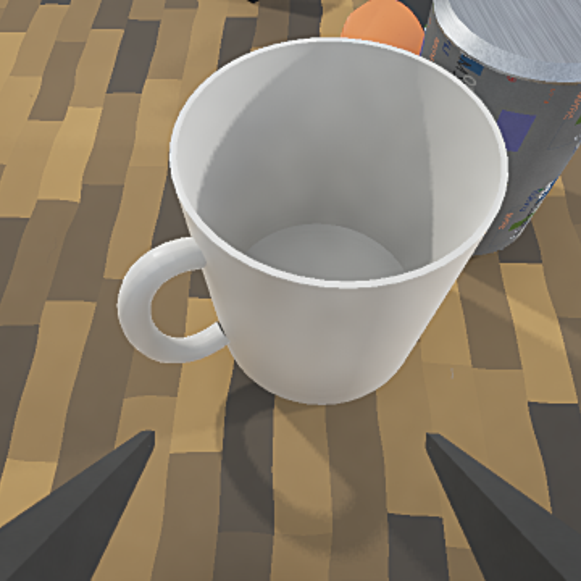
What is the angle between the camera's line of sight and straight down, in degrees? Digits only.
30

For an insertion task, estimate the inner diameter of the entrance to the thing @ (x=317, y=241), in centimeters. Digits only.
9.4

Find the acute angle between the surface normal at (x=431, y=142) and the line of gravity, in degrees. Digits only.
88

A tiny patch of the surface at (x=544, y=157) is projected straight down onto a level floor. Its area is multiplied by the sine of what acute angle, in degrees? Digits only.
0

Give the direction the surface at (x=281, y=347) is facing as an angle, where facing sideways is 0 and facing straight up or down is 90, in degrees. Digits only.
2

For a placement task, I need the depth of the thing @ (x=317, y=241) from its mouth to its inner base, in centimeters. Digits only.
9.8

